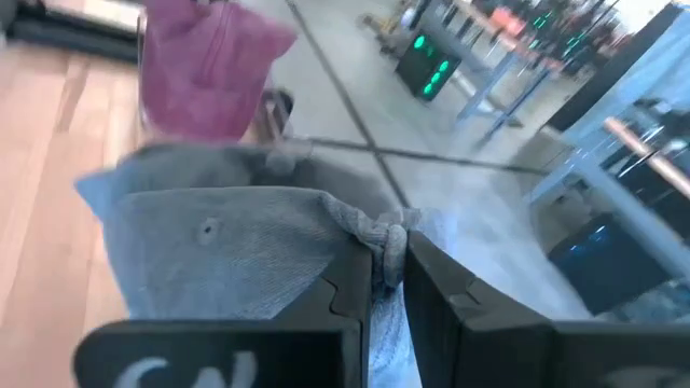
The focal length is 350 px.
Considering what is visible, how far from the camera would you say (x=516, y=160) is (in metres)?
3.403

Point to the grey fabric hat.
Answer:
[216,248]

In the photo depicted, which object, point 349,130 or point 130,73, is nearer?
point 130,73

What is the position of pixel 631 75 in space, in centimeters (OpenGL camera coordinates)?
(330.1, 133.3, -396.2)

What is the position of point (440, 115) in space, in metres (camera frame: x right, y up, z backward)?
(0.898, 0.709, -3.236)

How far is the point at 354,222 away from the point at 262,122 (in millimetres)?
468

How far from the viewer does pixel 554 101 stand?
15.378 ft

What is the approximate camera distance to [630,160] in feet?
7.797

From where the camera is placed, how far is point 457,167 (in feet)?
8.875

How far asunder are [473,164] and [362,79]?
3.871 feet

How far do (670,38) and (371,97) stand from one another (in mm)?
3539

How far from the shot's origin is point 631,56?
3.869m

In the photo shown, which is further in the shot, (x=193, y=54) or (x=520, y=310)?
(x=193, y=54)

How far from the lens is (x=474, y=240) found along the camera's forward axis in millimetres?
2157

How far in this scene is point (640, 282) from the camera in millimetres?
2027

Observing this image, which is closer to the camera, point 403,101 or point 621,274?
point 621,274

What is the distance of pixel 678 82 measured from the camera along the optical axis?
145.40 inches

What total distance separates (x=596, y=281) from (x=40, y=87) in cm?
276.5
